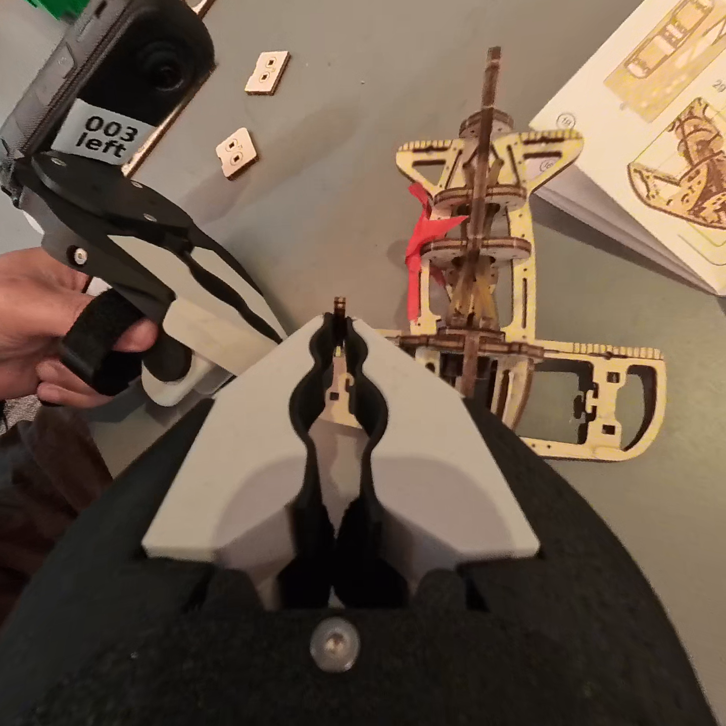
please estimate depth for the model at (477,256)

roughly 13.3cm

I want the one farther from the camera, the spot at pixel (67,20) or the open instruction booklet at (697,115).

the spot at pixel (67,20)

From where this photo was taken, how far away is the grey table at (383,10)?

roughly 24.1cm

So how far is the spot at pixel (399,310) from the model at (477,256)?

roughly 6.2cm

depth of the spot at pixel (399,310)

roughly 19.1cm

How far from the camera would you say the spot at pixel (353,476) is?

roughly 18.1cm

